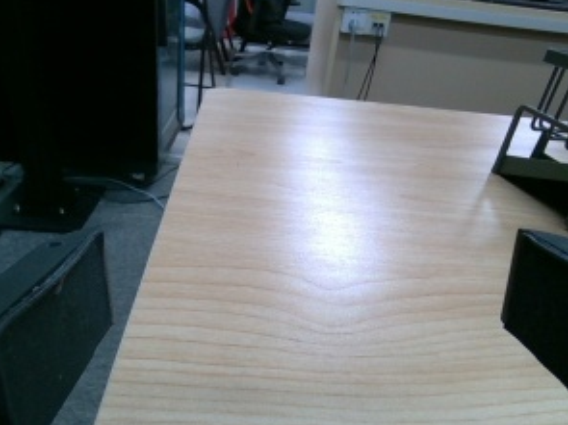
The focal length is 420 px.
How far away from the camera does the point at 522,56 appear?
1.63 meters

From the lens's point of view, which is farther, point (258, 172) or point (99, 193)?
point (99, 193)

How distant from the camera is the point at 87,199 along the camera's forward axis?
139.8 cm

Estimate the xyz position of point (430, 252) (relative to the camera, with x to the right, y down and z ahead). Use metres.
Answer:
(0.086, 0.024, 0.250)

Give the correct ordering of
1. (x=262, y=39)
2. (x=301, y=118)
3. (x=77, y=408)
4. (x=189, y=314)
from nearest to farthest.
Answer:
(x=189, y=314) → (x=301, y=118) → (x=77, y=408) → (x=262, y=39)

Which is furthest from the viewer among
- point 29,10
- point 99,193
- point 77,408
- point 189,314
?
point 99,193

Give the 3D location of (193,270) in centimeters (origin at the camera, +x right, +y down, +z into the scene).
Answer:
(-4.6, 2.9, 21.1)

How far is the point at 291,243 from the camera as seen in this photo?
0.24 meters

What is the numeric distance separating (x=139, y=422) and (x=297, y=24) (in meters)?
3.24

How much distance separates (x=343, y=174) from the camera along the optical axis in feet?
1.08

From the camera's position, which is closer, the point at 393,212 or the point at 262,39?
the point at 393,212

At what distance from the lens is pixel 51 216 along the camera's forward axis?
1.28m

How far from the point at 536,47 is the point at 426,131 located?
151.6cm

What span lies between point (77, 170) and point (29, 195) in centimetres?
19.7

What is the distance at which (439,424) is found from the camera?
0.15 metres

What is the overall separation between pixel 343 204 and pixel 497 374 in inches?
5.53

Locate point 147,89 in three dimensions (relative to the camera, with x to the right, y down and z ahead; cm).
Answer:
(-43.1, -38.7, 130.0)

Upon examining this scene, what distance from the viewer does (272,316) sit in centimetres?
19.0

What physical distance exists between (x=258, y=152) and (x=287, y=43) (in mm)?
3080

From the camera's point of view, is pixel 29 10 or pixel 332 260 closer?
pixel 332 260

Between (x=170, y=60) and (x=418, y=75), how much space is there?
0.94 metres

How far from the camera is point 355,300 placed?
0.677ft

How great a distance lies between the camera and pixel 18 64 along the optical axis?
107.9 centimetres
